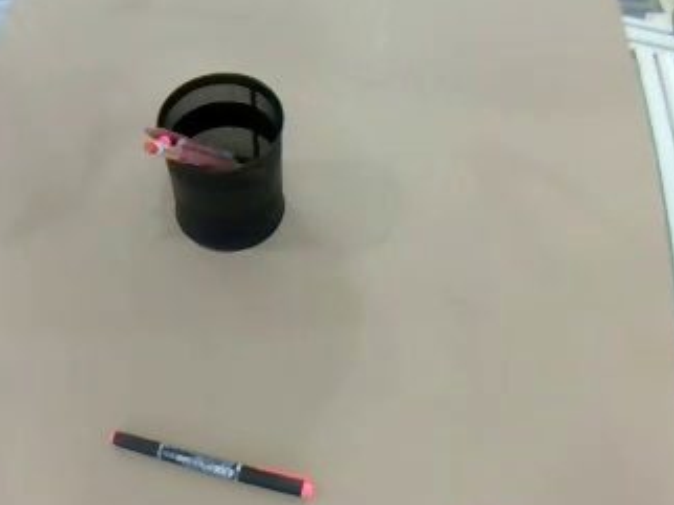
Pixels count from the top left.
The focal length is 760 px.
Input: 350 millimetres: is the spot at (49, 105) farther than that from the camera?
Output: yep
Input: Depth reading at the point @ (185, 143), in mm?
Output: 454
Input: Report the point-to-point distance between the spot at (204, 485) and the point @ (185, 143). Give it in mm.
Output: 215
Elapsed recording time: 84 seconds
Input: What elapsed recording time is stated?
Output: The stated elapsed recording time is 84 seconds.
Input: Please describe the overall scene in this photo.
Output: A black mesh cup stands on a plain beige surface with a few slender pink and red items leaning inside it. A dark marker with pinkish-red ends lies on the surface nearer the bottom of the view. Some pale, slatted structure is partly visible at the upper right edge.
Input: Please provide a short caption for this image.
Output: Desk supplies on a beige surface
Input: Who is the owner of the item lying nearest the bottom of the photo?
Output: The photo does not show who owns it.
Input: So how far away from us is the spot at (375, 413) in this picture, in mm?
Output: 495
